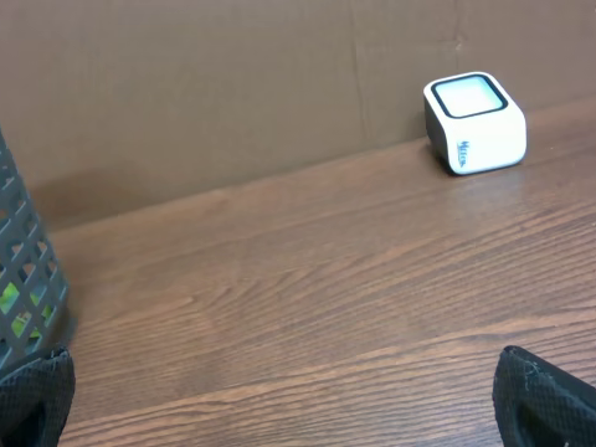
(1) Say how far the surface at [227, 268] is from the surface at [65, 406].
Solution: Around 35.1cm.
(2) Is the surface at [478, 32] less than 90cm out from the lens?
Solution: yep
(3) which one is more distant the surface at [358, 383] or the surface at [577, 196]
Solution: The surface at [577, 196] is farther.
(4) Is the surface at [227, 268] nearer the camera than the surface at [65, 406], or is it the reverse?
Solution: The surface at [65, 406] is closer to the camera.
